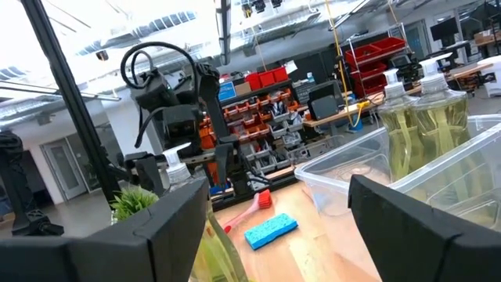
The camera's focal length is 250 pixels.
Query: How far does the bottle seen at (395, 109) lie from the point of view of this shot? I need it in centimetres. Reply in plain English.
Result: The depth of the bottle seen at (395, 109) is 39.2 centimetres.
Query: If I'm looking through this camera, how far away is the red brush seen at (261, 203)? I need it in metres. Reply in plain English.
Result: From the lens, the red brush seen at (261, 203) is about 0.669 metres away.
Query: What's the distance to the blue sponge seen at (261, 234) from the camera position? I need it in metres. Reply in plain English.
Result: The camera is separated from the blue sponge seen at (261, 234) by 0.513 metres.
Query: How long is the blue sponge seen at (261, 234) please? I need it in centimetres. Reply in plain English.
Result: Lengthwise, the blue sponge seen at (261, 234) comes in at around 10.5 centimetres.
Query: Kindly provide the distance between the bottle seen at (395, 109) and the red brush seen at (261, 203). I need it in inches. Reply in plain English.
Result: Measured in 3D, the distance from the bottle seen at (395, 109) to the red brush seen at (261, 203) is 15.8 inches.
